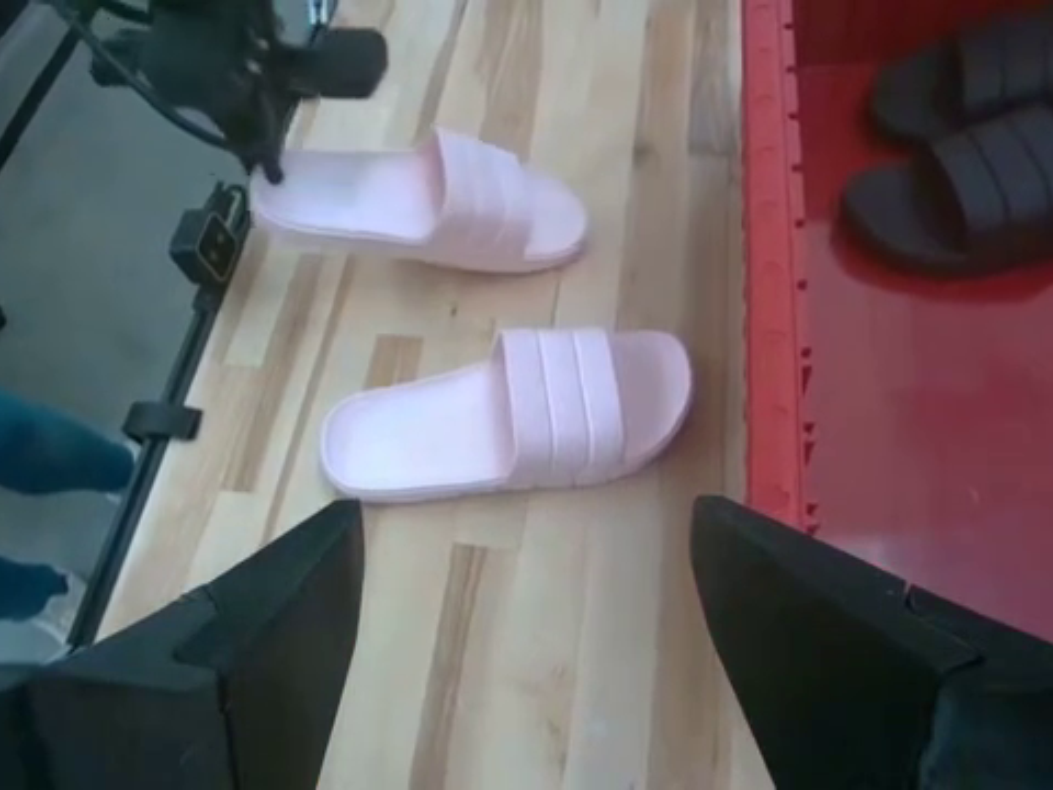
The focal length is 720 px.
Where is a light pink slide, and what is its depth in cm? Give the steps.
Position in the image: (551, 418)
Opposite edges: (324, 428), (688, 394)
Size in pixels = √((688 − 324)² + (428 − 394)²) = 366 px
Physical size ≈ 24.2 cm
Distance from the camera = focal length × physical size ÷ size in pixels = 720 × 24.2 ÷ 366 = 47.6 cm
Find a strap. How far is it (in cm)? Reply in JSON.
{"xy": [1023, 55], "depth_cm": 47.5}
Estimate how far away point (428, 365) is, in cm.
52.9
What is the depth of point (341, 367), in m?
0.541
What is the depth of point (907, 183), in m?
0.490
